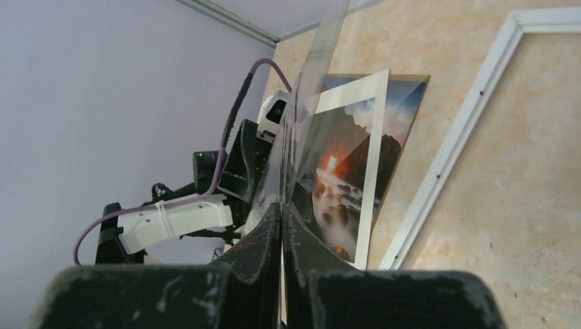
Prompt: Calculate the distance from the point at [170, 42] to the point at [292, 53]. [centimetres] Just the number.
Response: 35.0

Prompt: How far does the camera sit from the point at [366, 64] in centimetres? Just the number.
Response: 59.4

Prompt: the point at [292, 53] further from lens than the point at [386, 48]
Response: yes

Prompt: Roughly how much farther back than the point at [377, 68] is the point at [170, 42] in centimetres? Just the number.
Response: 27.4

